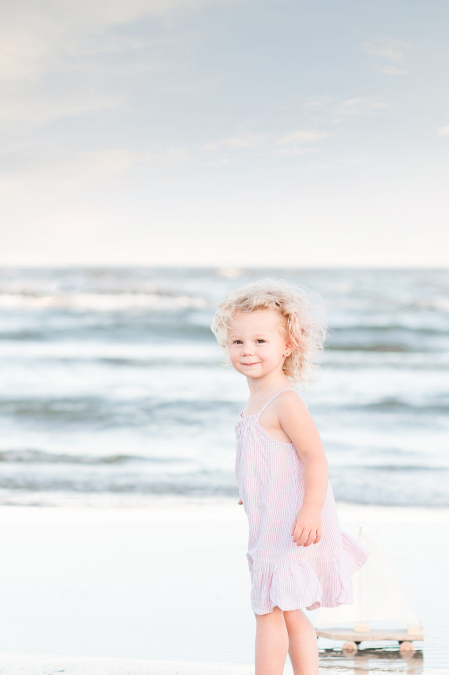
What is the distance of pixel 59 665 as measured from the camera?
10.00 ft

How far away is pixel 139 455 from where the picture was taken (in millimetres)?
8397

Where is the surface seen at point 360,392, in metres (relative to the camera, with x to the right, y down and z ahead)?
(1.99, 0.80, 12.83)

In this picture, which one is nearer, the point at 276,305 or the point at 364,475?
the point at 276,305

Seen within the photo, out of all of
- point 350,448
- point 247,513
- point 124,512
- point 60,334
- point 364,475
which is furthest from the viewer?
point 60,334

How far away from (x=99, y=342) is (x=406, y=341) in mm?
6667

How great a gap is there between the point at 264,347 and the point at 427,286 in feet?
100

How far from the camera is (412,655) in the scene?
3217 millimetres

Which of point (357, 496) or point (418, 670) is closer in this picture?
point (418, 670)

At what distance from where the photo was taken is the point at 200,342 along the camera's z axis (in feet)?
63.5

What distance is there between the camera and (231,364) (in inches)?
120

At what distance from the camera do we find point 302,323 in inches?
115

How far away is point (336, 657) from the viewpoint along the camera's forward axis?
324cm

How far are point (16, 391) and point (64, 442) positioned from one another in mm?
3465

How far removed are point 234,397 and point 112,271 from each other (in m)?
30.2

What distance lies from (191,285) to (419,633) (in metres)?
30.1

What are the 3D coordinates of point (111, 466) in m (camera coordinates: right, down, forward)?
(-1.01, 1.16, 7.91)

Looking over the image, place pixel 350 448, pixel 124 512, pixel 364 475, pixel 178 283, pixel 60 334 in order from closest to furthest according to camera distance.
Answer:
pixel 124 512, pixel 364 475, pixel 350 448, pixel 60 334, pixel 178 283

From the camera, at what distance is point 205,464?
26.0 feet

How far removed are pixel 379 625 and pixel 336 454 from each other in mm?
4943

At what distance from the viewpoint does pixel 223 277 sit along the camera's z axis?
38596mm

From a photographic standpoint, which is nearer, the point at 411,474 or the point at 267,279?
the point at 267,279

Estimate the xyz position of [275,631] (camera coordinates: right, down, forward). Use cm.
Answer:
(16, 92, 271)
